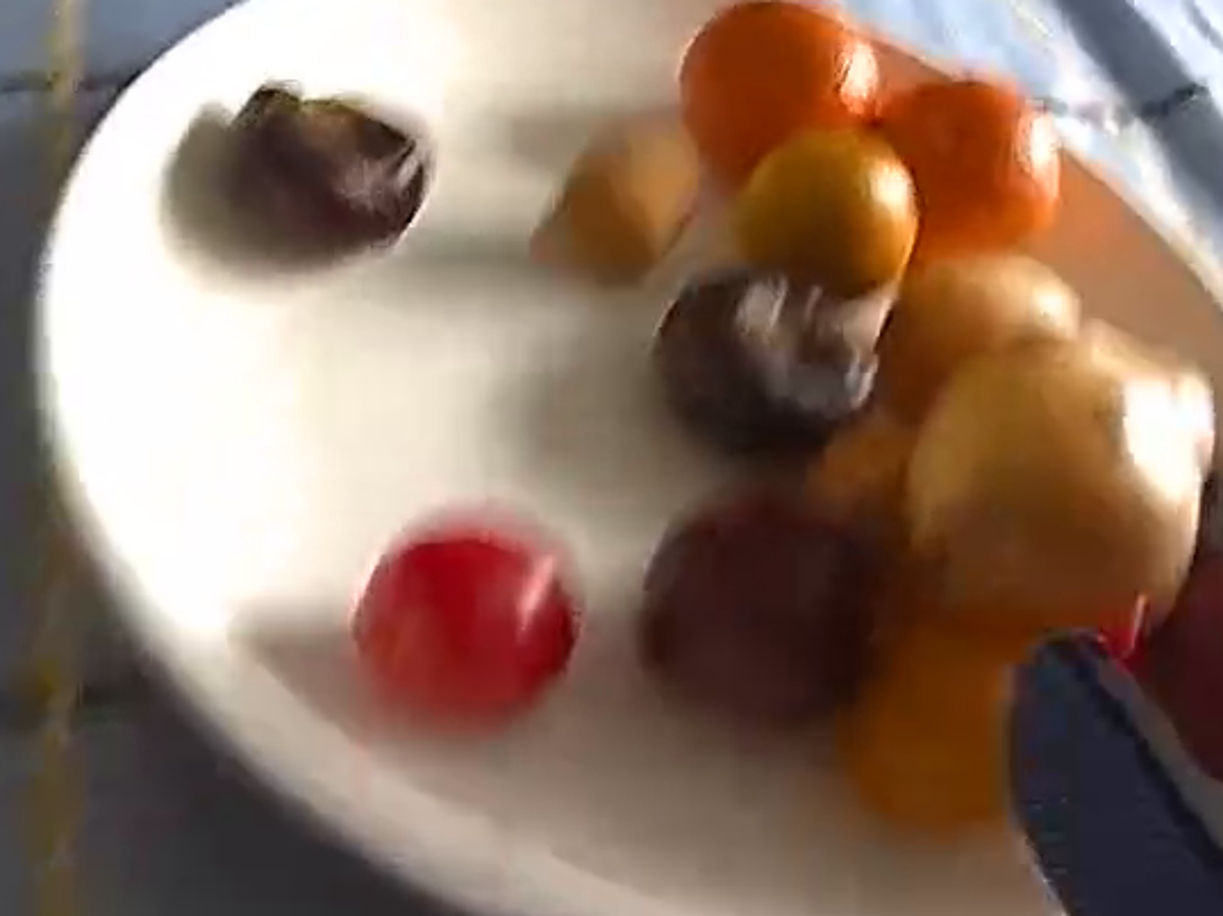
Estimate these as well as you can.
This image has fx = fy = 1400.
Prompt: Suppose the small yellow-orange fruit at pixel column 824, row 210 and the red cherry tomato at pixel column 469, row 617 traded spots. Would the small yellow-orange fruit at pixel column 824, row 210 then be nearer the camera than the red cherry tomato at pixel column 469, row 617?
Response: yes

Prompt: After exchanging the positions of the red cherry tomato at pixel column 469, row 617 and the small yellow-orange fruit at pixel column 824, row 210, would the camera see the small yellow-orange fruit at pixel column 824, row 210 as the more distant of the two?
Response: no

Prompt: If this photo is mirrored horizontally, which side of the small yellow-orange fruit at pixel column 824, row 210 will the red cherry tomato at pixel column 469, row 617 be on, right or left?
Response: right

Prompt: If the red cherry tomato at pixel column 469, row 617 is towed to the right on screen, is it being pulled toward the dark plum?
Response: yes

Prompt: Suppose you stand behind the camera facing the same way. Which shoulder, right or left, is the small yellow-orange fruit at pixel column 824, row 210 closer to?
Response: right

